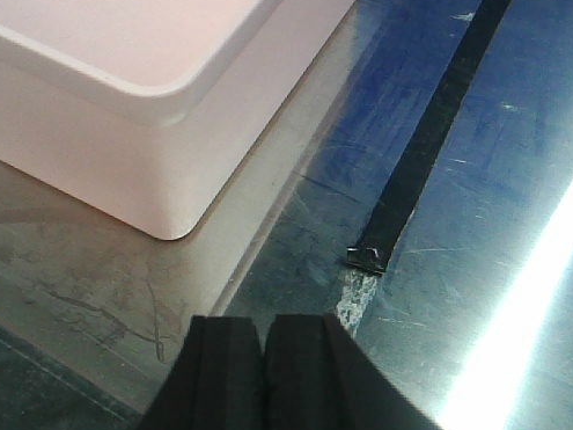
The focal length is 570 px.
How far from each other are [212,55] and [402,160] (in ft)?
0.482

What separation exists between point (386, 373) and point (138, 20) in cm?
23.8

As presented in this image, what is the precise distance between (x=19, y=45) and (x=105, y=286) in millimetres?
107

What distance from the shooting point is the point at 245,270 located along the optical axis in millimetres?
253

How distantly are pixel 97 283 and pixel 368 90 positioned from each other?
18.3 cm

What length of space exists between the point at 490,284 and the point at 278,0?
0.153 meters

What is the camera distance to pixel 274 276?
25.3cm

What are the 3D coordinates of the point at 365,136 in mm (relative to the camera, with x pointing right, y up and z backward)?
(42, 42, -307)

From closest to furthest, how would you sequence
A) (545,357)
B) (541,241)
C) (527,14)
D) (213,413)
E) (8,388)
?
(213,413) → (8,388) → (545,357) → (541,241) → (527,14)

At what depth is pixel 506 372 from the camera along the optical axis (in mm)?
238

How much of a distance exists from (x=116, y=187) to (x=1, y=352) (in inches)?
3.04

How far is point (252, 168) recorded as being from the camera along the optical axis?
286mm

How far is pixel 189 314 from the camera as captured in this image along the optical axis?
0.239 metres

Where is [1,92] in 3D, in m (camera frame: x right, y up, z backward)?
(-0.105, 0.045, -0.208)

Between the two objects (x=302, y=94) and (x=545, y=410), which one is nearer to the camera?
(x=545, y=410)

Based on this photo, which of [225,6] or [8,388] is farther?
[225,6]

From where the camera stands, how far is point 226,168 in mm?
265

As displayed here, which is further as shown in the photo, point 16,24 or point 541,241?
point 16,24

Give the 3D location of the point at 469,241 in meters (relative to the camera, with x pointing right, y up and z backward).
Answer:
(0.085, -0.012, -0.274)

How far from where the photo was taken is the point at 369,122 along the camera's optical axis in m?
0.314

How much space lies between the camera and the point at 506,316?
9.94 inches

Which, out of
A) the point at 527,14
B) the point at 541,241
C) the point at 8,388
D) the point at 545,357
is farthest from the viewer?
the point at 527,14

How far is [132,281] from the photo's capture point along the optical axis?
0.244 metres
